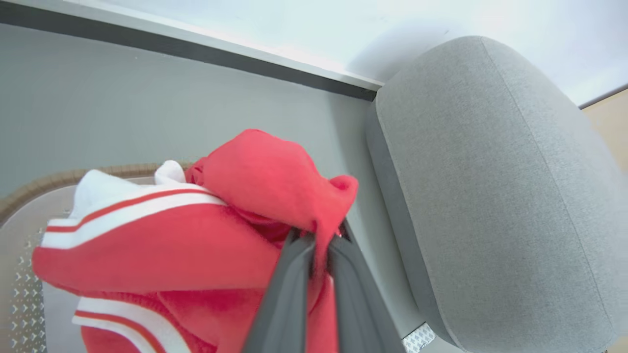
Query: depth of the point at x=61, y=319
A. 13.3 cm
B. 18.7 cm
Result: B. 18.7 cm
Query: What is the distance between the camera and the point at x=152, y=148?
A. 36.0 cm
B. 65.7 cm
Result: A. 36.0 cm
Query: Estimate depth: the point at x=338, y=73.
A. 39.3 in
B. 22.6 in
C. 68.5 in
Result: B. 22.6 in
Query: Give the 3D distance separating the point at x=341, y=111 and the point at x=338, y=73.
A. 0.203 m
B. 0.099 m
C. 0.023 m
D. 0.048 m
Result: B. 0.099 m
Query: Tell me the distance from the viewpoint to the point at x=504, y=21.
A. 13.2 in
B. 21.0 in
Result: B. 21.0 in
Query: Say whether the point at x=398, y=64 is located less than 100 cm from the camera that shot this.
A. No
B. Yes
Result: B. Yes
